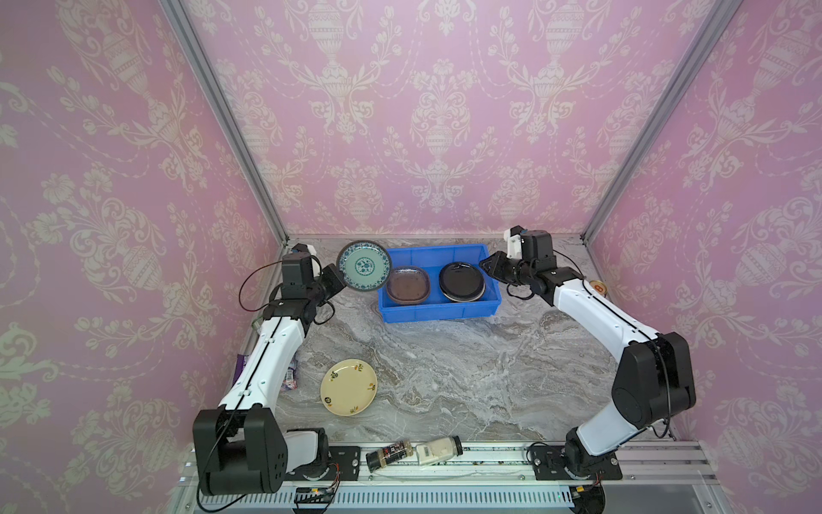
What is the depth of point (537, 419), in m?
0.823
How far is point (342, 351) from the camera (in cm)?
94.0
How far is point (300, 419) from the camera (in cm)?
82.5
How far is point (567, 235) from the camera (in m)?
1.275
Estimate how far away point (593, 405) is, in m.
0.839
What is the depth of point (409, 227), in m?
1.247
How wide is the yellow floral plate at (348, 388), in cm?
15.4
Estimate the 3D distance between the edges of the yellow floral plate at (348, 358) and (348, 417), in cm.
15.3
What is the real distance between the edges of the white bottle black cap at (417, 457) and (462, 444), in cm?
10.8
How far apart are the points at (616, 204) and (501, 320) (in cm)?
58.7
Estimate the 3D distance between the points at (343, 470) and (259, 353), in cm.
42.6
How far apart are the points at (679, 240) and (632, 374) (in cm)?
59.3
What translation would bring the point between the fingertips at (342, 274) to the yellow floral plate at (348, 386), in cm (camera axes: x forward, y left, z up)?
1.7, -1.4, -30.8
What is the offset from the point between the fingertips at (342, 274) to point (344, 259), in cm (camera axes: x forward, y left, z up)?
2.1, -0.2, 4.1
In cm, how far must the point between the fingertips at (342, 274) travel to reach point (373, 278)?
8.3
